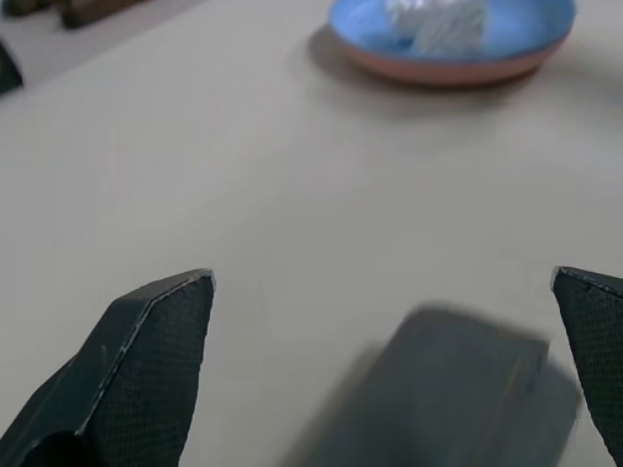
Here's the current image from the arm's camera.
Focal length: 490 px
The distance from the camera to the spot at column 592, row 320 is 3in.
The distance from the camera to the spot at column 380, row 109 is 13in.
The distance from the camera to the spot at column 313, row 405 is 7in.
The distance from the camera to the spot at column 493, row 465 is 5in.
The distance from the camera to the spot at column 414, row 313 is 6in.
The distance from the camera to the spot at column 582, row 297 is 3in.
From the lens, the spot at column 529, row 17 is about 15in away.
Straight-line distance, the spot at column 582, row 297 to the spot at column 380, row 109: 10in.
